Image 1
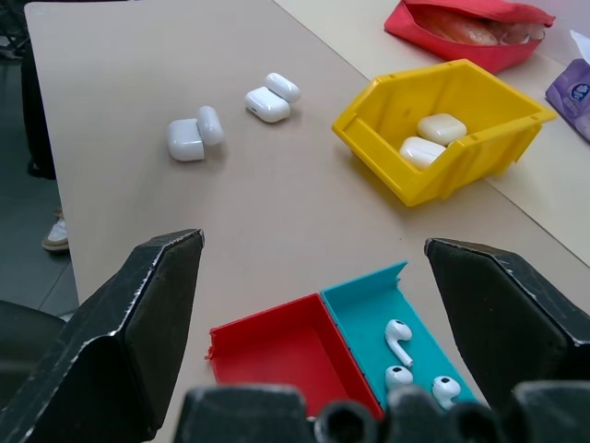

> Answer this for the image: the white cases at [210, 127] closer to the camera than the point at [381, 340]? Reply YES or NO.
NO
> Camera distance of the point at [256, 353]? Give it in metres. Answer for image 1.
0.224 m
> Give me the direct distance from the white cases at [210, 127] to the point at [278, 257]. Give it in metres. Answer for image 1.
0.149 m
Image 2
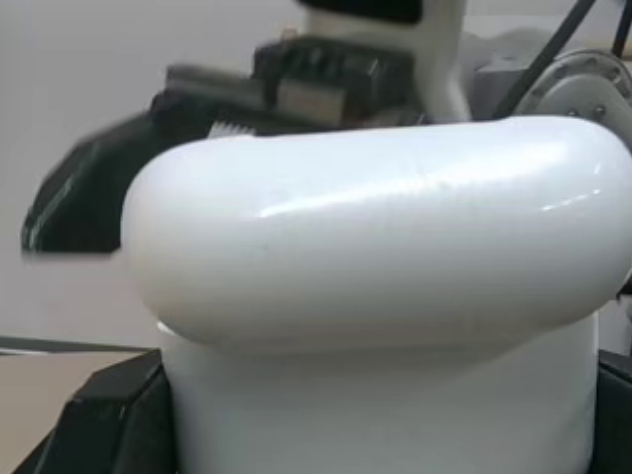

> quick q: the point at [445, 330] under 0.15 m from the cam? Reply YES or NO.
YES
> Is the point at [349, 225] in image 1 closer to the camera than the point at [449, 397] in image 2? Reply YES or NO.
NO
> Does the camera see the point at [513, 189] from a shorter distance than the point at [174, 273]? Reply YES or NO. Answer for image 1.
NO
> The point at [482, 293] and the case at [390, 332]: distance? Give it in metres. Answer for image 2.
0.010 m
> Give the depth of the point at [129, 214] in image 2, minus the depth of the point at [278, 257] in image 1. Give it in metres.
-0.205 m
